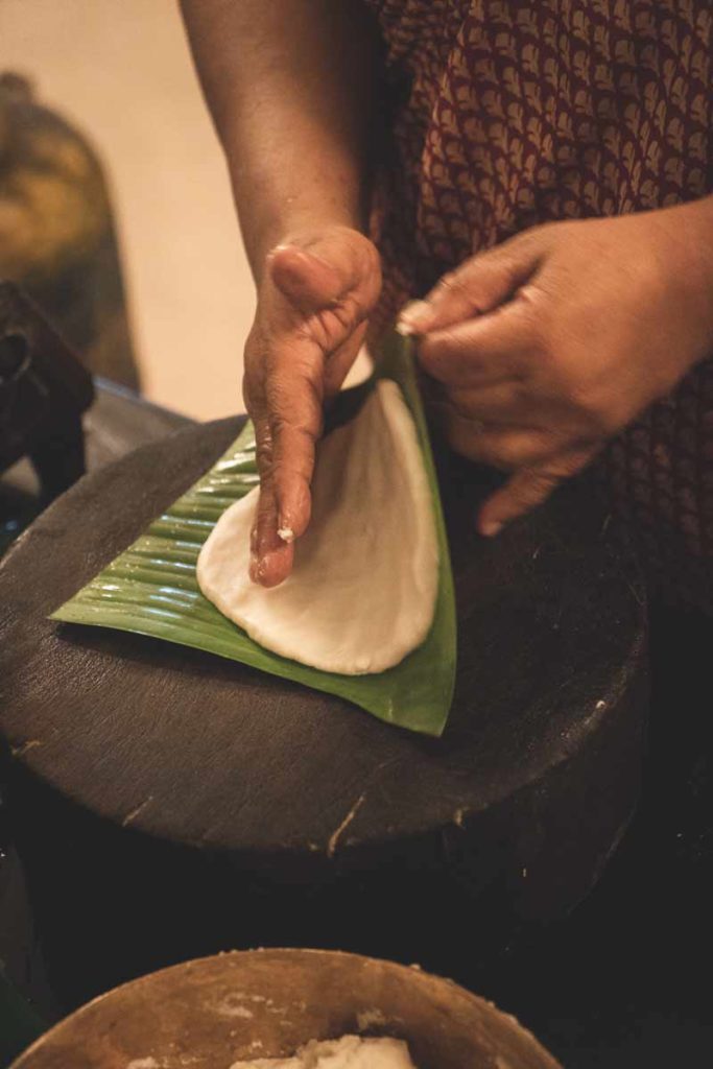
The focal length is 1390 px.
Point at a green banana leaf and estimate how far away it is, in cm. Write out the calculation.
Pixel: (195, 623)
Edge pixels: (119, 555), (452, 626)
Span in the image = sqrt((452 - 119)^2 + (626 - 555)^2) = 340 px
Real span ≈ 17.5 cm
Depth = focal length * real span / span in the image = 1390 * 17.5 / 340 = 71.5 cm
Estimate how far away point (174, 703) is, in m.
0.679
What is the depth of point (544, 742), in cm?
64.0
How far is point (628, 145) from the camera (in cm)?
70.7
